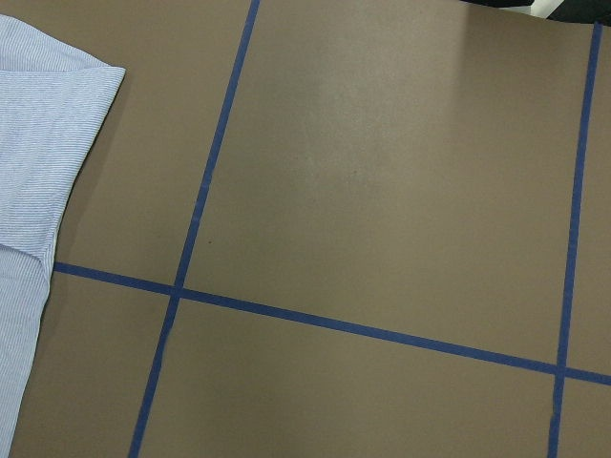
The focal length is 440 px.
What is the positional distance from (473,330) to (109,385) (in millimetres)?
368

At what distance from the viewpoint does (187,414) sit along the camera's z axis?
43.0 centimetres

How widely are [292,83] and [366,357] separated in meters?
0.308

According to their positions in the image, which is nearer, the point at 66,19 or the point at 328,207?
the point at 328,207

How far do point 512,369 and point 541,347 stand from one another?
39 millimetres

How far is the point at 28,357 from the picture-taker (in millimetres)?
433

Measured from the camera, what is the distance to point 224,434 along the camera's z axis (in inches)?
16.84

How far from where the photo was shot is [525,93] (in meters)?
0.504

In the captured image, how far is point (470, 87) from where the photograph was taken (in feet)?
1.651

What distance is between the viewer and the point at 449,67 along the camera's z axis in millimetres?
507

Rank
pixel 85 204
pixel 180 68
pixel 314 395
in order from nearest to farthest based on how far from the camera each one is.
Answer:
1. pixel 314 395
2. pixel 85 204
3. pixel 180 68

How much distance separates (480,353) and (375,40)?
0.364m

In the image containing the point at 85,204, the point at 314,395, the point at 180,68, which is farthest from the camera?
the point at 180,68

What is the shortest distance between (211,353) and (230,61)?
1.053ft

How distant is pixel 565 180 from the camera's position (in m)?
0.485

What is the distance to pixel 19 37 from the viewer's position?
1.642ft

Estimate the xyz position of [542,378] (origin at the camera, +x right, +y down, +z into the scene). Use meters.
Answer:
(0.239, 0.153, 0.446)

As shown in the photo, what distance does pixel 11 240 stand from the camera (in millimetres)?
446

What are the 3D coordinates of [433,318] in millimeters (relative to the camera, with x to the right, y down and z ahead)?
(131, 93, 454)

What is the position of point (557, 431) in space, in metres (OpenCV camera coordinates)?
(0.249, 0.203, 0.437)

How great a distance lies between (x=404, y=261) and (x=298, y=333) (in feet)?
0.436

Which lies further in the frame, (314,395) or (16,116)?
(16,116)
